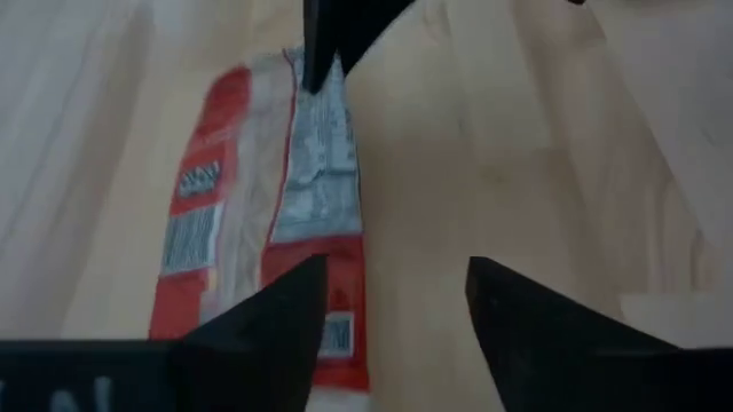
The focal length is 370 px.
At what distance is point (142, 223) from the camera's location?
187mm

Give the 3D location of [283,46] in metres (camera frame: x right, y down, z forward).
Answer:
(-0.054, -0.104, 0.235)

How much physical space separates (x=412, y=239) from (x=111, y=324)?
0.140m

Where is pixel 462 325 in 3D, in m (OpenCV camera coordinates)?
(0.036, 0.045, 0.142)

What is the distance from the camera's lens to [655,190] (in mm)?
157

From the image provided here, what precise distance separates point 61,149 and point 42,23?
135 mm

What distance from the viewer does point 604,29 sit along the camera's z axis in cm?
21.2

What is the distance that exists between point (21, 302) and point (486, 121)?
0.783 ft

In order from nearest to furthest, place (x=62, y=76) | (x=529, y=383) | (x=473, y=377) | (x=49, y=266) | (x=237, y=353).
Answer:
(x=237, y=353) < (x=529, y=383) < (x=473, y=377) < (x=49, y=266) < (x=62, y=76)

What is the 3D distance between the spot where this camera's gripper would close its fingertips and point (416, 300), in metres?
0.042

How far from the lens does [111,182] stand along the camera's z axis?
200mm

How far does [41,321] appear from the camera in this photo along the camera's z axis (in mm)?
168

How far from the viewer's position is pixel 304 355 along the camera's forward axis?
0.079 metres

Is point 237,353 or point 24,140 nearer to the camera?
point 237,353

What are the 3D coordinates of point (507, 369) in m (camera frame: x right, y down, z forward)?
(0.031, 0.035, 0.082)

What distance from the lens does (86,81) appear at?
0.237 metres

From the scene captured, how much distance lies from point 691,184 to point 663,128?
0.104 feet

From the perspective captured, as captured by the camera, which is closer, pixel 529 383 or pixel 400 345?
pixel 529 383

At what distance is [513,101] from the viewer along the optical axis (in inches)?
7.40

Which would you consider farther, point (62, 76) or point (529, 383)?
point (62, 76)

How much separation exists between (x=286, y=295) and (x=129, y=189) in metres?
0.166

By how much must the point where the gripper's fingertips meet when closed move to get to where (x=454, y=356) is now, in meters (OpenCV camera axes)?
(0.022, 0.036, 0.028)

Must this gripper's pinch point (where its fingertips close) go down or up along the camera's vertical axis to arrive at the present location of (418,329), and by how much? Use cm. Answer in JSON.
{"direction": "down", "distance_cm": 2.7}

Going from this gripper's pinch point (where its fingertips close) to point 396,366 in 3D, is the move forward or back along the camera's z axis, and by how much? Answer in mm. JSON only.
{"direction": "forward", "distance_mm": 28}

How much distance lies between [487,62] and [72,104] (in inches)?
9.91

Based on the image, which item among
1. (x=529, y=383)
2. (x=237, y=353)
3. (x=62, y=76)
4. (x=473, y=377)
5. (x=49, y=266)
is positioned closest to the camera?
(x=237, y=353)

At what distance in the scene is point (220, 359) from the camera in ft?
0.141
